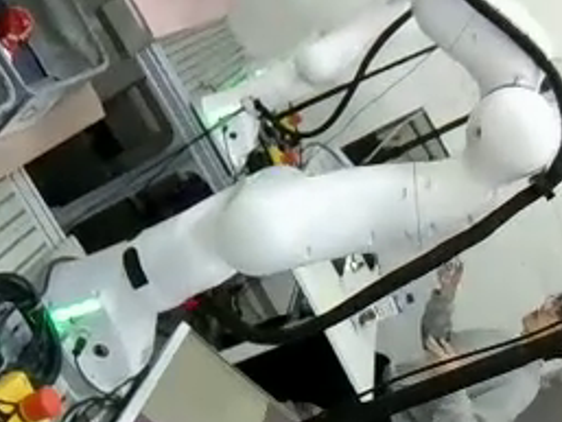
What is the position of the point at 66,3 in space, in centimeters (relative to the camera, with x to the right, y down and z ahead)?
(-29.4, -30.2, 107.5)

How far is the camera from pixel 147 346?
111.7 centimetres

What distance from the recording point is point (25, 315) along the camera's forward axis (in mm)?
1001

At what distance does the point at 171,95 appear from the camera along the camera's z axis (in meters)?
2.06

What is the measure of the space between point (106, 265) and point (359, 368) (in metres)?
1.42

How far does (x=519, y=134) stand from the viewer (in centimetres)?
89.7

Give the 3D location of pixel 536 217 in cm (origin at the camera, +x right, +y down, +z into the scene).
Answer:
(124.4, 0.6, 372.9)

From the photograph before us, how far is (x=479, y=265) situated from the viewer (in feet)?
12.63

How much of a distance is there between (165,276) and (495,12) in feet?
1.77

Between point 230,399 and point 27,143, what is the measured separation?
22.11 inches

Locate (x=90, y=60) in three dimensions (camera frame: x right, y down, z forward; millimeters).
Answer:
(-264, -219, 1096)

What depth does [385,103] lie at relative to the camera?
342.6 cm

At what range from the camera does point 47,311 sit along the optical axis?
1.03 meters

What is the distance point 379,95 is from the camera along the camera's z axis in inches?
134.68

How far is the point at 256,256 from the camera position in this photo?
96.3 centimetres

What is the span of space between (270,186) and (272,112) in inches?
57.94
